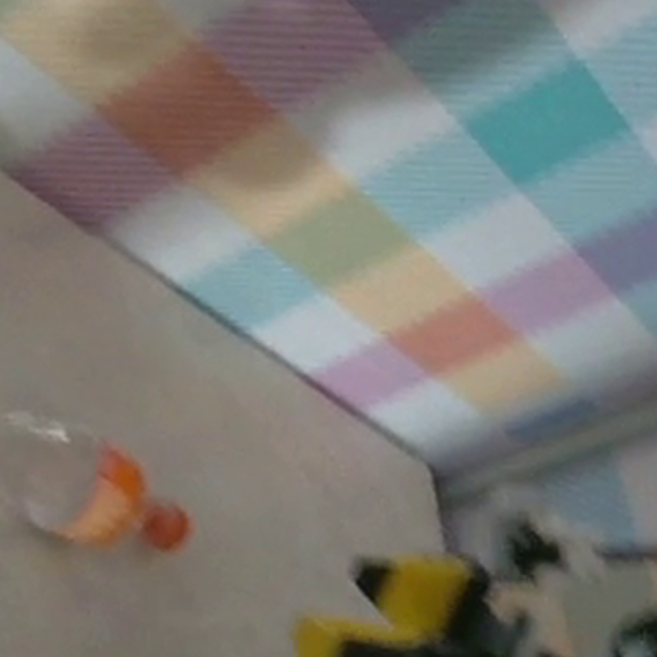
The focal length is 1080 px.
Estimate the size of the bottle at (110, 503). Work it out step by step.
Real size ≈ 12.6 cm
Opposite edges: (5, 450), (183, 540)
Size in the image = √((183 − 5)² + (540 − 450)²) = 199 px
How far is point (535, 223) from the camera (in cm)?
81.5
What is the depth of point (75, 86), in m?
0.69
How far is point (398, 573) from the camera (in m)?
0.60
